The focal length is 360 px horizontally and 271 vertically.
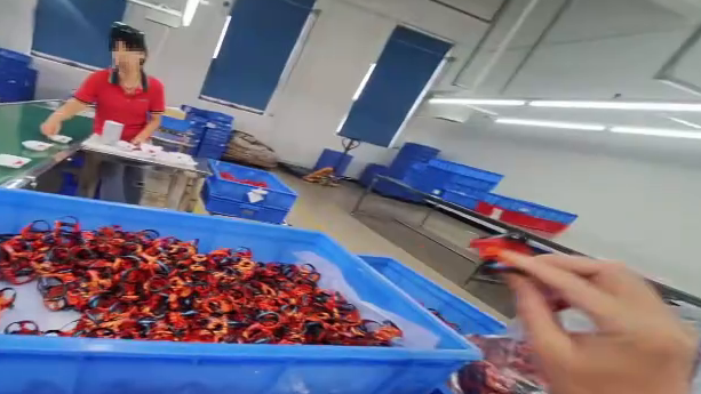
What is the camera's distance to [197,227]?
1.903ft

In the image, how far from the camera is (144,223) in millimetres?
532

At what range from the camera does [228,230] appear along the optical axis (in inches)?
24.58

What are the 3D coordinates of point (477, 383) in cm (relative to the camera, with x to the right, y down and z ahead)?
(17.2, 35.4, 57.6)

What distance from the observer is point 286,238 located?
71.1 cm

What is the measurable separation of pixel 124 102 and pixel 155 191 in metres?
1.65

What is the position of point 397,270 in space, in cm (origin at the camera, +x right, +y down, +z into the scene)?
(12.5, 28.3, 112.4)

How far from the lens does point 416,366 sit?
41.1 centimetres

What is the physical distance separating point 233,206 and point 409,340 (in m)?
1.30

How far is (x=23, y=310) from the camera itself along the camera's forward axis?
1.094 feet

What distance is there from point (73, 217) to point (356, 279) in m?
0.49

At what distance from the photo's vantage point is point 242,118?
7003mm

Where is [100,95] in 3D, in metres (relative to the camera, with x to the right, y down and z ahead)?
(-1.176, -0.681, 1.512)

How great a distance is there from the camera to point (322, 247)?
2.347 ft

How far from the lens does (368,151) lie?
8.57 m
